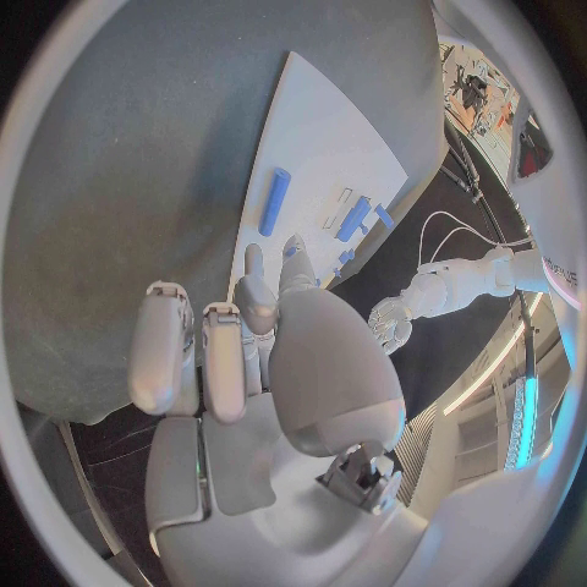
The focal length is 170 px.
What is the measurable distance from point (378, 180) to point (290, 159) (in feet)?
0.606

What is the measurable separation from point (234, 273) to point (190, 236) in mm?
71

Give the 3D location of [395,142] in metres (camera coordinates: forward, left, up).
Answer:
(0.167, -0.153, 0.171)

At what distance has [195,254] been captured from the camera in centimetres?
13.1

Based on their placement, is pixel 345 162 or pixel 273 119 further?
pixel 345 162

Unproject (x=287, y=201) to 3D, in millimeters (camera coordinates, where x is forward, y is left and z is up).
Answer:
(147, 0, 70)

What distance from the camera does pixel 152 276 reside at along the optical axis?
0.368 feet

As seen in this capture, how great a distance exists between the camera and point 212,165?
0.287 ft

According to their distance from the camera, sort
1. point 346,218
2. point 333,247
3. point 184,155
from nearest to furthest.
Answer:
point 184,155, point 346,218, point 333,247

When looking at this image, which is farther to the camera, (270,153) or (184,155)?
(270,153)

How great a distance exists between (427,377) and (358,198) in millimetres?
1189

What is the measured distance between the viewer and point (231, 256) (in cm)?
16.5

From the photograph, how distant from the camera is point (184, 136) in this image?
2.48 inches

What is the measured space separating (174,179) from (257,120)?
0.195 feet

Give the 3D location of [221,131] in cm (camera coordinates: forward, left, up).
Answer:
(7.5, 3.9, 7.7)

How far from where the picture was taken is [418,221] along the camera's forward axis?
61.5 cm

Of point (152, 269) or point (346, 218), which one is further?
point (346, 218)

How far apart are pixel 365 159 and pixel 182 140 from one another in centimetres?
18.9

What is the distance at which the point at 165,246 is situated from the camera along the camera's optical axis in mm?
104

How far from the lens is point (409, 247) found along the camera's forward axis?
2.254 feet

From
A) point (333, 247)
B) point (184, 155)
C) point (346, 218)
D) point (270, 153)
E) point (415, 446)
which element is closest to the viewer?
point (184, 155)

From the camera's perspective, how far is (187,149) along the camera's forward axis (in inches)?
2.75

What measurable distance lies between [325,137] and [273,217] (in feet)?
0.237
